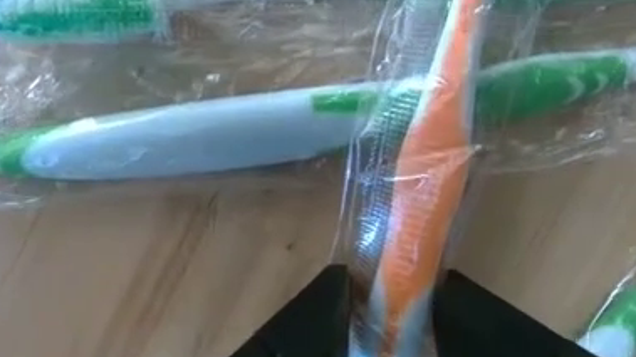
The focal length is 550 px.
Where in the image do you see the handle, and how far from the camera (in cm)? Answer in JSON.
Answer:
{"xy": [405, 258], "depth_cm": 9.3}

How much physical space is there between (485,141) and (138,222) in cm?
6.6

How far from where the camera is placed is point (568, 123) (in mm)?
102

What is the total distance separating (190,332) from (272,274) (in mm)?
19

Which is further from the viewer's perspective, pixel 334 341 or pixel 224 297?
pixel 224 297

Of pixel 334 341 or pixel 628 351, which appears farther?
pixel 628 351

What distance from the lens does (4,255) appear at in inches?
3.89

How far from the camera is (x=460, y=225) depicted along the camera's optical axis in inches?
4.10

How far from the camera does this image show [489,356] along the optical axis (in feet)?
0.229

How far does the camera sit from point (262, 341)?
71 millimetres

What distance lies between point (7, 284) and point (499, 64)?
9.7 centimetres

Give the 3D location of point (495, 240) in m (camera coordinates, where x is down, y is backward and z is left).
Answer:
(0.012, -0.105, -0.035)

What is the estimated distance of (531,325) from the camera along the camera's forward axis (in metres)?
0.074

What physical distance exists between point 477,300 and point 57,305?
0.075 meters

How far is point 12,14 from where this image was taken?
8.8 cm

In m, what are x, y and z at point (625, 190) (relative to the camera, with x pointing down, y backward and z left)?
(0.002, -0.107, -0.062)

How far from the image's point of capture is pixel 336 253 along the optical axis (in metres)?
0.102
